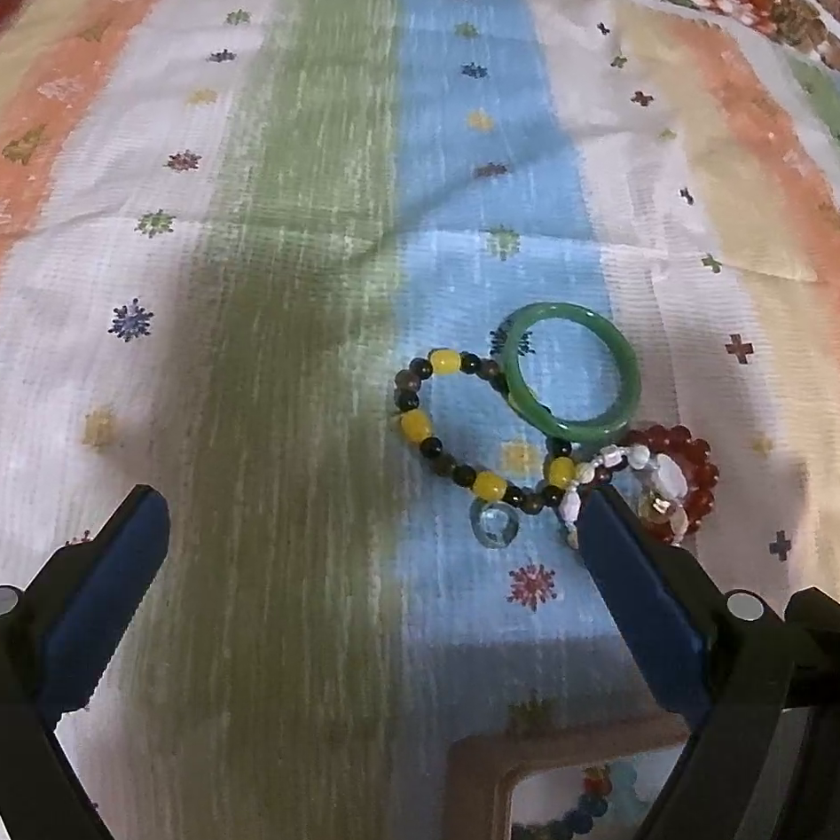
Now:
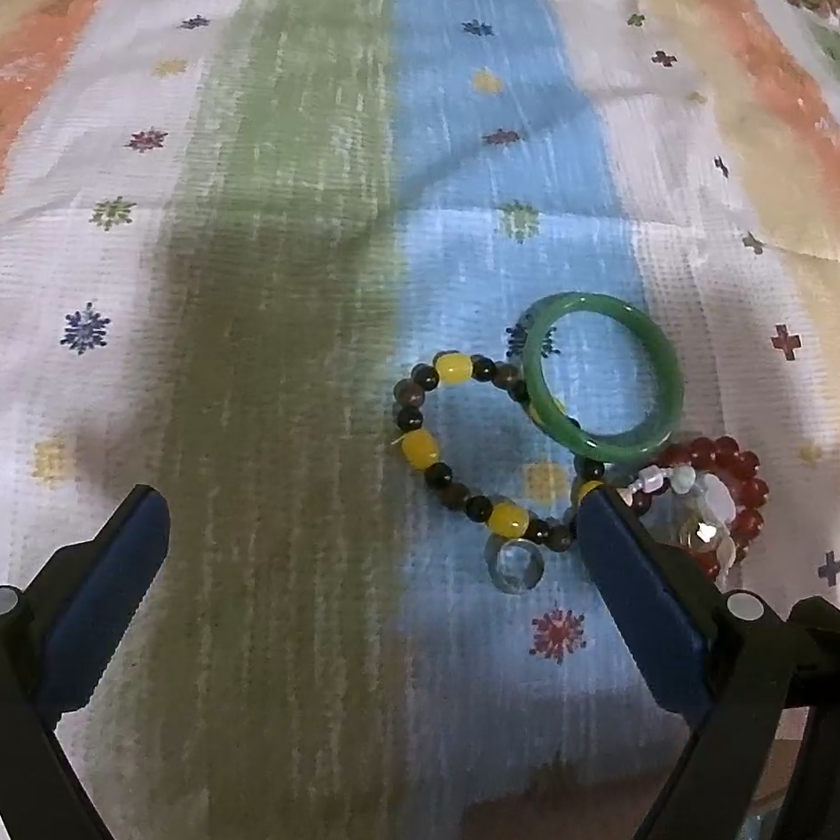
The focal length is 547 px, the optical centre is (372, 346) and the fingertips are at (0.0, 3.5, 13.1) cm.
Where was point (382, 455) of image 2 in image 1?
[384, 429]
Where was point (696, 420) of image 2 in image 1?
[653, 411]
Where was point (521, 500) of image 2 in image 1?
[500, 471]
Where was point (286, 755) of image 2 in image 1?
[298, 682]
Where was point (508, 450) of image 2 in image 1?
[489, 430]
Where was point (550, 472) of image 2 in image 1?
[525, 450]
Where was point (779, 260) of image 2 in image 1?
[736, 278]
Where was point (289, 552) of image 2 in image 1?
[306, 506]
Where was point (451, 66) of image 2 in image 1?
[449, 105]
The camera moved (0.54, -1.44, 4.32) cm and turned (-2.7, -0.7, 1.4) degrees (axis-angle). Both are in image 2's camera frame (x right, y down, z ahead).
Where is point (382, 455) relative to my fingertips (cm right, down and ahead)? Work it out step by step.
In image 1: (384, 429)
Lens distortion: small
With the camera's turn undone = (384, 429) rotated by (2.7, 0.7, -1.4) degrees = (392, 402)
Parallax in y = 402 - 455 = -53 px
Pixels from centre = 402 - 346 = 56 px
Depth = (focal length * move down - pixels from centre * move ahead) / parallax = (547 * (-1.44) - 56 * 4.32) / (-53) = (-787.68 - 241.92) / (-53) = -1029.6 / (-53) = 19.4 cm
Right of the camera = (x - centre x) * depth / focal length = (382 - 372) * 19.4 / 547 = 0.4 cm
Down from the camera = (y - centre y) * depth / focal length = (455 - 346) * 19.4 / 547 = 3.9 cm
From the fingertips = (right, down, depth) - fingertips = (0.4, 3.9, 19.4) - (0.0, 3.5, 13.1) = (0.4, 0.4, 6.3) cm
If I closed now, would that point be between the fingertips? no
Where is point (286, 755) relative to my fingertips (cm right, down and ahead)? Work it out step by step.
In image 1: (298, 682)
Lens distortion: too large to triangulate
Depth by eye: about 14.1 cm
Right of the camera: about -2.8 cm
Down from the camera: about 13.5 cm
From the fingertips = (right, down, depth) - fingertips = (-2.8, 13.5, 14.1) - (0.0, 3.5, 13.1) = (-2.8, 10.0, 1.0) cm
If I closed now, would that point be between the fingertips? no
